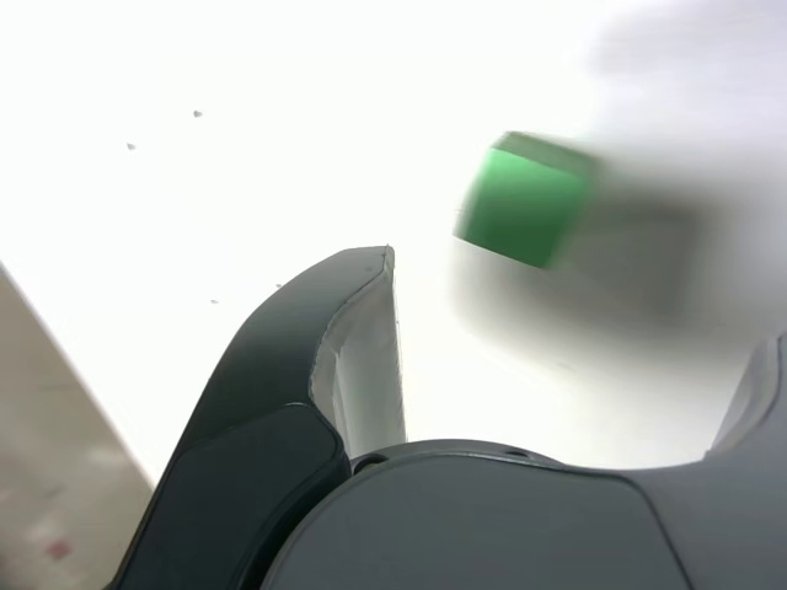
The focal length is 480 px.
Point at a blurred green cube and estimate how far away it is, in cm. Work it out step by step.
Pixel: (524, 200)
Opposite edges: (475, 179), (577, 217)
Size in pixels = √((577 - 475)² + (217 - 179)²) = 109 px
Real size ≈ 4.0 cm
Depth = focal length · real size / size in pixels = 480 · 4.0 / 109 = 17.6 cm
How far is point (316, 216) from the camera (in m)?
0.266
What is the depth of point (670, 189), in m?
0.199
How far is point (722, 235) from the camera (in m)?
0.200
